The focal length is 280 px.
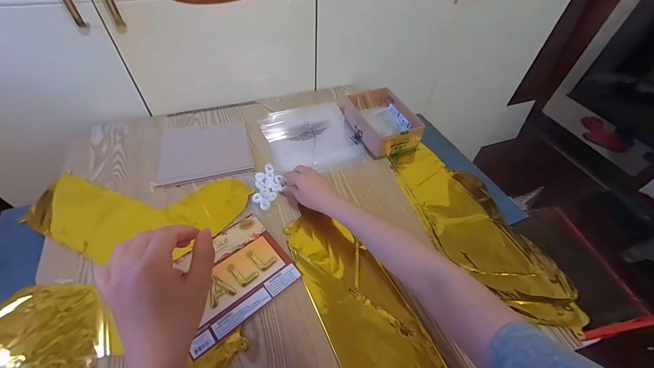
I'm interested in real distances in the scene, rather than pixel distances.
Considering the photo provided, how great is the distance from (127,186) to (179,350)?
497 millimetres

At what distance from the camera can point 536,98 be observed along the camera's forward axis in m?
2.154

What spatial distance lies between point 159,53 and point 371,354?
2.479ft

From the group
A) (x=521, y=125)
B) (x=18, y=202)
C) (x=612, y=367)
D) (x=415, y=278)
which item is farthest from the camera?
(x=521, y=125)

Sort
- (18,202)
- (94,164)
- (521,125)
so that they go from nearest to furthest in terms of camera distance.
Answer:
(94,164)
(18,202)
(521,125)

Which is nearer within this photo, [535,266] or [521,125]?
[535,266]

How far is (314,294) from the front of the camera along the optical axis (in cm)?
45.9

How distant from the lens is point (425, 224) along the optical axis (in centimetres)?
56.9

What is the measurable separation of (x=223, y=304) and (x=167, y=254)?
0.816ft

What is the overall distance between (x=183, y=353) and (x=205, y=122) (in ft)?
2.088

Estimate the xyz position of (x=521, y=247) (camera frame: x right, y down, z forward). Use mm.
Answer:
(388, 128, 560)

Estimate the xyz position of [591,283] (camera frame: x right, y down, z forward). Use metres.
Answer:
(0.807, 0.305, 0.855)

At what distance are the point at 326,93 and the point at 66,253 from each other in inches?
28.21

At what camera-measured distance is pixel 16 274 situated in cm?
50.7

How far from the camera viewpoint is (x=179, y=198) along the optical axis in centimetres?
58.2

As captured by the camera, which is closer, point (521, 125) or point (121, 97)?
point (121, 97)

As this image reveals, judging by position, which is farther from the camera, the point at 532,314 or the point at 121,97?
the point at 121,97

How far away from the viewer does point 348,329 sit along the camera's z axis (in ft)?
1.396

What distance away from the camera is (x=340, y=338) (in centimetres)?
41.7

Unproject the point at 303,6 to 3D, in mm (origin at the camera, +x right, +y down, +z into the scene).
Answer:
(-58, -439, 692)

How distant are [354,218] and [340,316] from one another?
15.5 centimetres

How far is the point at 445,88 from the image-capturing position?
1.961 m

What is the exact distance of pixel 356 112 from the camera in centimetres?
69.7
